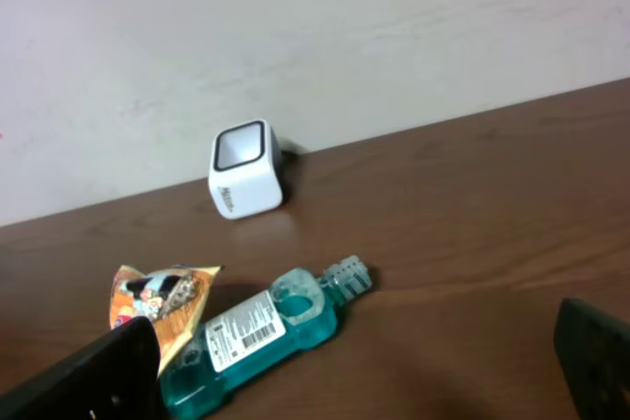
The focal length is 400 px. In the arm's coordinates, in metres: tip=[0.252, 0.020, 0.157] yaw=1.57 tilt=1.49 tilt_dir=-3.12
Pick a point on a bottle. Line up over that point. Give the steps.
Bottle: pixel (248, 335)
Going straight down, the gripper lands: below the image
Gap right in the image ~ -0.108 m
Gap up in the image ~ 0.133 m
Image right, in the arm's axes = (cos(yaw), sin(yaw)) = (cos(1.57), sin(1.57)) = (0.001, 1.000)
Image up, in the arm's axes = (-sin(yaw), cos(yaw)) = (-1.000, 0.001)
Move = gap right * image right + gap up * image up = -0.108 * (0.001, 1.000) + 0.133 * (-1.000, 0.001) = (-0.133, -0.108) m
Goal = tip + move = (0.252, 0.020) + (-0.133, -0.108) = (0.119, -0.088) m
Distance to move = sqrt((-0.133)**2 + (-0.108)**2) = 0.171 m
Lined up already (within 0.02 m)? 0.171 >= 0.02, so no
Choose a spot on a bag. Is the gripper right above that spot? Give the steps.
Bag: pixel (158, 296)
Going straight down, the gripper lands: below the image
Gap right in the image ~ -0.176 m
Gap up in the image ~ 0.159 m
Image right, in the arm's axes = (cos(yaw), sin(yaw)) = (cos(1.57), sin(1.57)) = (0.001, 1.000)
Image up, in the arm's axes = (-sin(yaw), cos(yaw)) = (-1.000, 0.001)
Move = gap right * image right + gap up * image up = -0.176 * (0.001, 1.000) + 0.159 * (-1.000, 0.001) = (-0.159, -0.176) m
Goal = tip + move = (0.252, 0.020) + (-0.159, -0.176) = (0.093, -0.156) m
Distance to move = sqrt((-0.159)**2 + (-0.176)**2) = 0.237 m
Lined up (within 0.02 m)? 0.237 >= 0.02, so no
